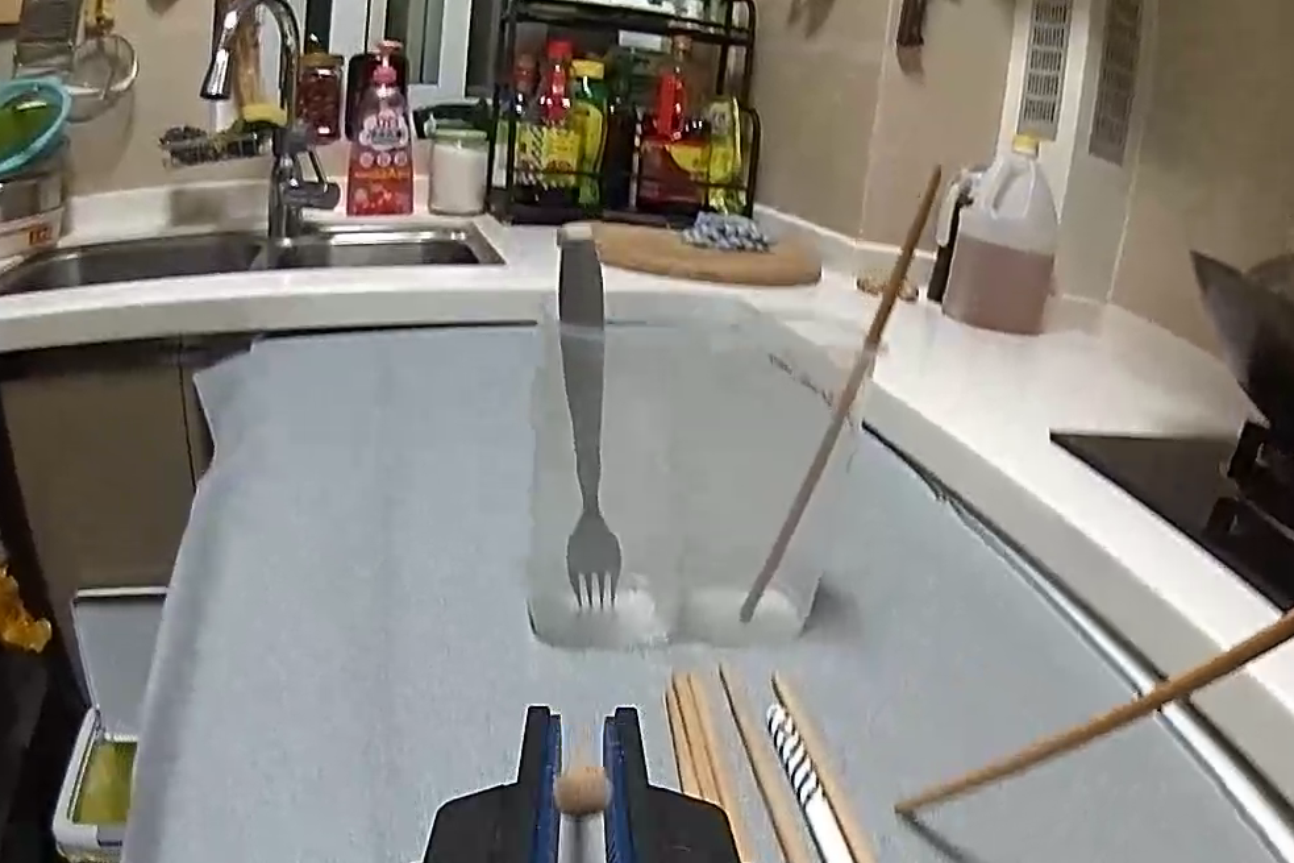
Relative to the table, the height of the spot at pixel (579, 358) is one hundred forty millimetres.
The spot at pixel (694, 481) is eighty-three millimetres above the table.
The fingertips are one hundred forty-five millimetres off the table.
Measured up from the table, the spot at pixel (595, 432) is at one hundred six millimetres.
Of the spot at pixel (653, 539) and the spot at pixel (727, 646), the spot at pixel (727, 646) is lower.
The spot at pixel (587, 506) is sixty-nine millimetres above the table.
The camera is two hundred forty millimetres above the table.
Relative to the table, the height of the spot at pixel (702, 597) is twenty-one millimetres.
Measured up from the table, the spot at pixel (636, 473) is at eighty-six millimetres.
